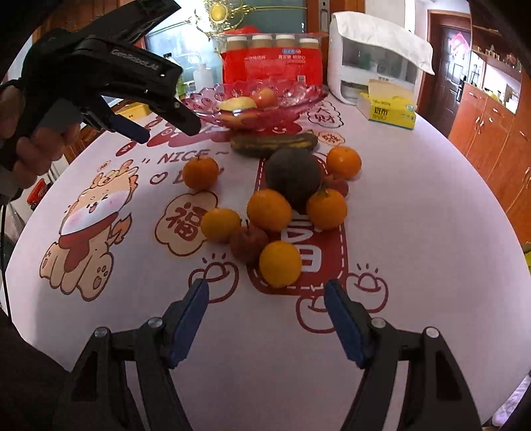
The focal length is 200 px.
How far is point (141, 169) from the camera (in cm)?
28.7
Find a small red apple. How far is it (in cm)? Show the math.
Pixel: (248, 243)
Edges: (237, 258), (257, 227)
Size in pixels = sqrt((257 - 237)**2 + (258 - 227)**2) = 37 px
Real size ~ 3.0 cm
Distance from the camera = focal length * real size / size in pixels = 200 * 3.0 / 37 = 16.2 cm
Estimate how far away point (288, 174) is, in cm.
17.7
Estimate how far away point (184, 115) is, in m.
0.13
